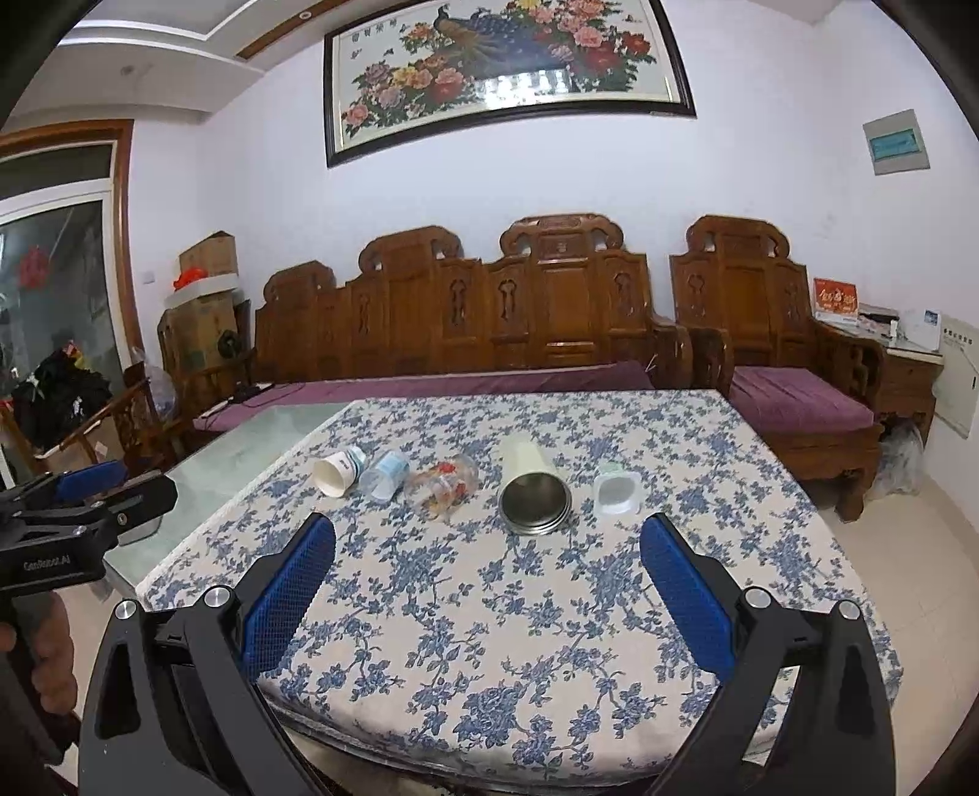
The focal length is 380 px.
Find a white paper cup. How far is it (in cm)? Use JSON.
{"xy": [338, 471], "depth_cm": 56.8}
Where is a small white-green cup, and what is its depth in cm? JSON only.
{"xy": [614, 489], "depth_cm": 45.9}
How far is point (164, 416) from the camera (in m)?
1.428
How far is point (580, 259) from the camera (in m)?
1.442
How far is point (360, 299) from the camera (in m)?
1.716
